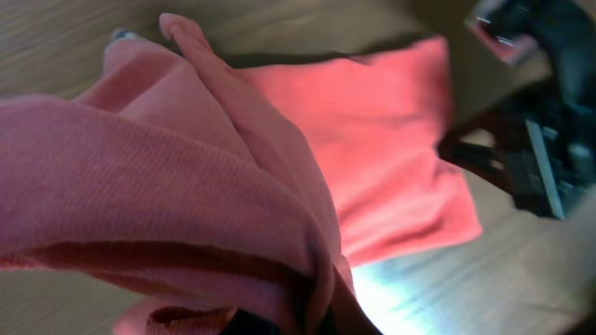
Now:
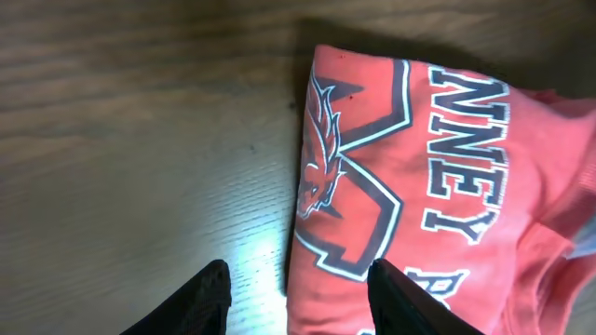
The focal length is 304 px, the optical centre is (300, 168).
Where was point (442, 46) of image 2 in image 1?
[286, 47]
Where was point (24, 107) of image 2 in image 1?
out of view
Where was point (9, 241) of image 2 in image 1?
out of view
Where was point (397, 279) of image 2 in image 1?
on the gripper
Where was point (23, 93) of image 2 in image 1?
out of view
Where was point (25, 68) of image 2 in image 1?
out of view
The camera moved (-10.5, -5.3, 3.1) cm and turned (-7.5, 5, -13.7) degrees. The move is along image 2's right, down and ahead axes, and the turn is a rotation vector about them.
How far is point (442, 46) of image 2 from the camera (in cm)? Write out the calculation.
Same point in image 1: (286, 47)
Lens distortion: small
Corrected for the turn = (286, 47) rotated by (7.5, -5, 13.7) degrees = (294, -5)
Shift in x = 294 - 442 = -148 px
Pixels from centre = 294 - 300 = -6 px
Depth = (focal length * move right - pixels from centre * move ahead) / shift = (304 * (-10.5) - (-6) * 3.1) / (-148) = (-3192 - (-18.6)) / (-148) = -3173.4 / (-148) = 21.4 cm
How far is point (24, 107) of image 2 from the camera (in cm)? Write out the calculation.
Same point in image 1: out of view, so can't triangulate
Depth ~ 17.5 cm
